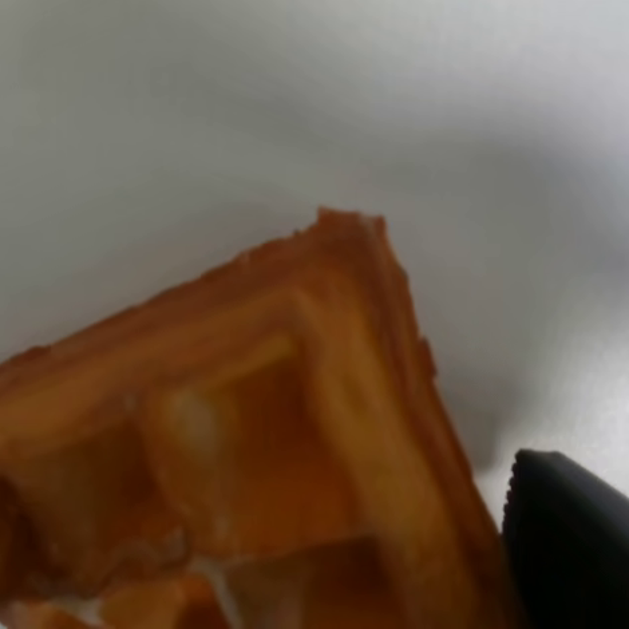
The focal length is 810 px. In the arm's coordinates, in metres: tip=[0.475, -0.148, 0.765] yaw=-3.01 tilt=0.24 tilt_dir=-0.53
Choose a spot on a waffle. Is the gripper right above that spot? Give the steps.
Waffle: pixel (228, 430)
Spot straight below the gripper: (220, 511)
Error right in the image ≈ 0.002 m
Error up in the image ≈ 0.019 m
Image right, in the arm's axes = (cos(yaw), sin(yaw)) = (cos(-3.01), sin(-3.01)) = (-0.991, -0.131)
Image up, in the arm's axes = (-sin(yaw), cos(yaw)) = (0.131, -0.991)
Move = error right · image right + error up · image up = 0.002 · (-0.991, -0.131) + 0.019 · (0.131, -0.991) = (0.001, -0.019) m
Target = tip + move = (0.475, -0.148) + (0.001, -0.019) = (0.476, -0.167) m
Distance to move = √(0.001² + (-0.019)²) = 0.019 m
Lined up (within 0.02 m)? 0.019 < 0.02, so yes
